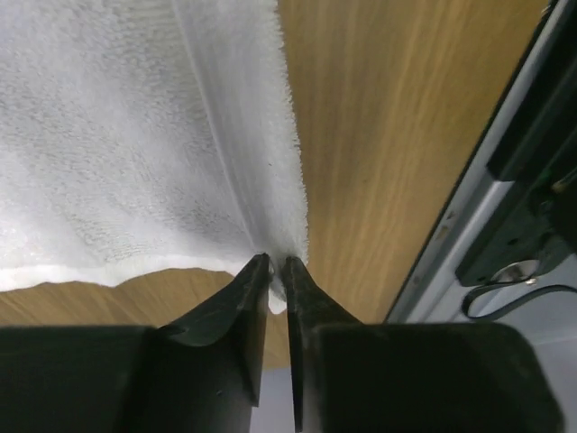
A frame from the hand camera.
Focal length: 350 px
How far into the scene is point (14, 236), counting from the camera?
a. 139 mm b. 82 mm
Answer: a
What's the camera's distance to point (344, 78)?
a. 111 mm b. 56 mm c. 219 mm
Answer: a
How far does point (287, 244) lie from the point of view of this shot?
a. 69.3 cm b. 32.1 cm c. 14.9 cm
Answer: c
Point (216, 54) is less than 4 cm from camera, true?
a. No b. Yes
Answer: a
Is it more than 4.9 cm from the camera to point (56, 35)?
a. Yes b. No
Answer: a
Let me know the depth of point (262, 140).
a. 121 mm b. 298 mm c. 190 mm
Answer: a
